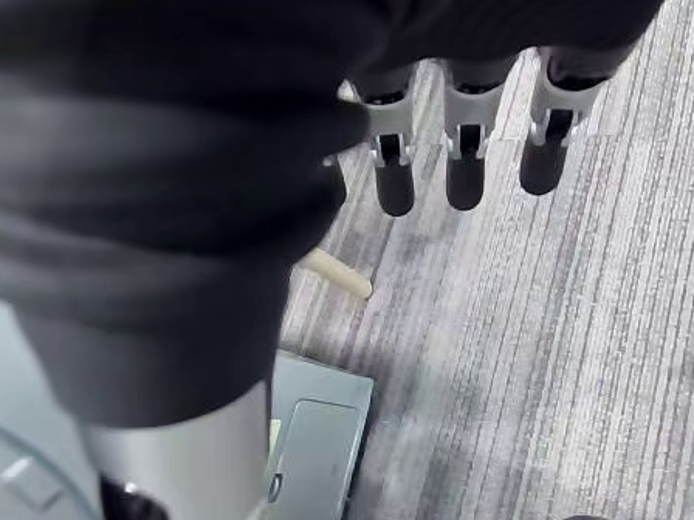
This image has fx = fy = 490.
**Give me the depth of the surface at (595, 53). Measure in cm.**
It's about 9.7 cm away.

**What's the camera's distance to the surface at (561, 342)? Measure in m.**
Around 0.439 m.

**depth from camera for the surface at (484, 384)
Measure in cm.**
The surface at (484, 384) sits about 46.4 cm away.

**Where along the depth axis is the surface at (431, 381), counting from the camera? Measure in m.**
Depth: 0.498 m.

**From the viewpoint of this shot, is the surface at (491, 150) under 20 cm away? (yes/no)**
No.

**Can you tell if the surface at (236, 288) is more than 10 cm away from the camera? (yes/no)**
No.

